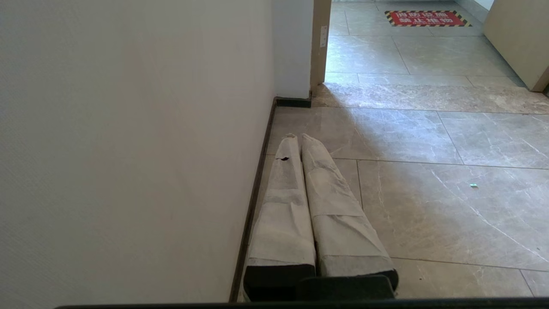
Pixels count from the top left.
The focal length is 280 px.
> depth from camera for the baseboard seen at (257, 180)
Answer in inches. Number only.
39.8
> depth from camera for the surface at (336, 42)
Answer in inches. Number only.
78.8
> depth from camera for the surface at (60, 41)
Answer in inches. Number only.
7.9
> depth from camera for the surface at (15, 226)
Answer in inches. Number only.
6.9
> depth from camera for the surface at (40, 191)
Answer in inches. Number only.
7.5
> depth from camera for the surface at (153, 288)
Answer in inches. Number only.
13.5
